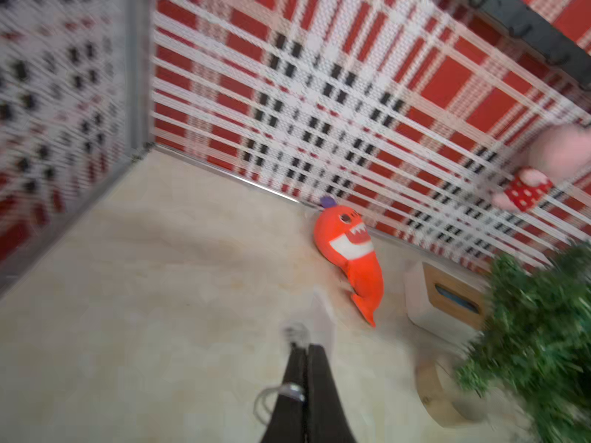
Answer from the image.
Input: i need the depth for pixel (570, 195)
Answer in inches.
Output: 23 in
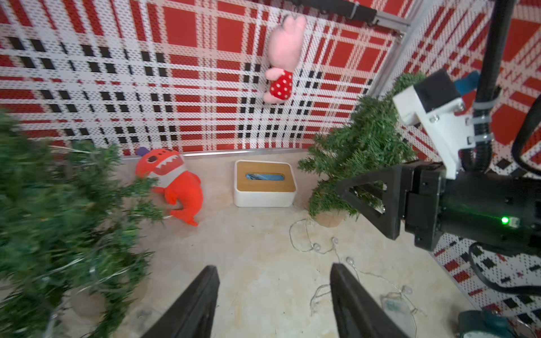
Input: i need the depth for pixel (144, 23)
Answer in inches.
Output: 17 in
